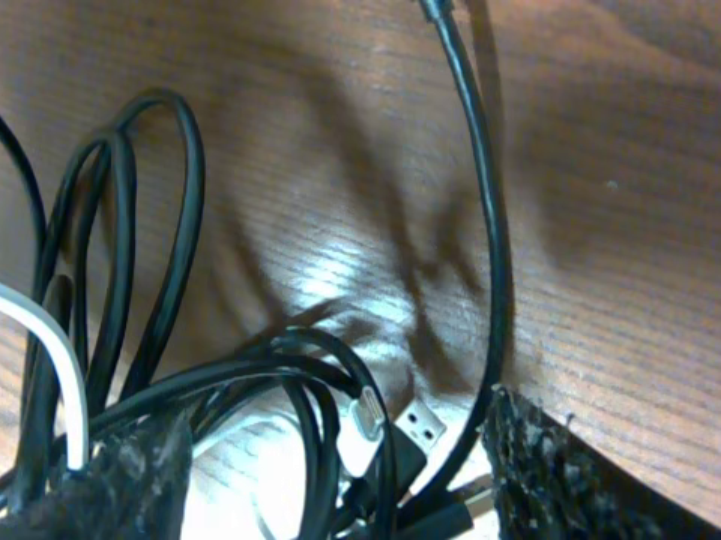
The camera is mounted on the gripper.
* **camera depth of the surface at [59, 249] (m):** 0.173
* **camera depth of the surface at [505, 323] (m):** 0.137
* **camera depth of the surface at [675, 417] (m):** 0.131
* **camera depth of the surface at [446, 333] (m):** 0.142
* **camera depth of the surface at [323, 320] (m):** 0.152
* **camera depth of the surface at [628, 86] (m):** 0.120
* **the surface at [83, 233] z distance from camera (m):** 0.166
